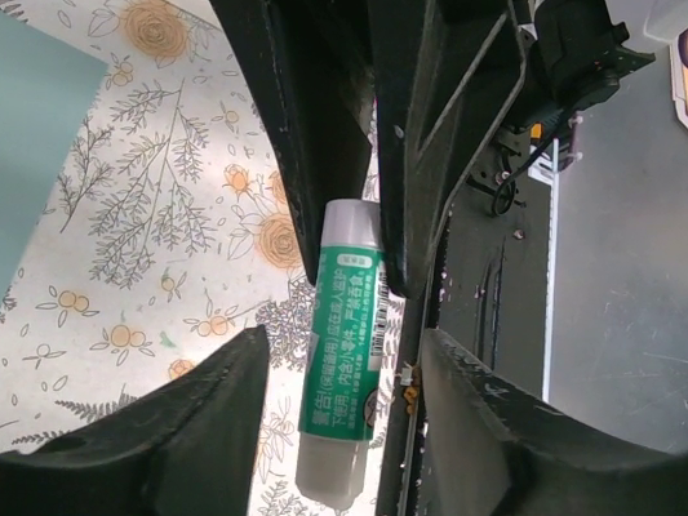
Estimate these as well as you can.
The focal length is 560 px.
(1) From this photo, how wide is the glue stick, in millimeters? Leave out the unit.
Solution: 18
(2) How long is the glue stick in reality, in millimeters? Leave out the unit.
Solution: 76
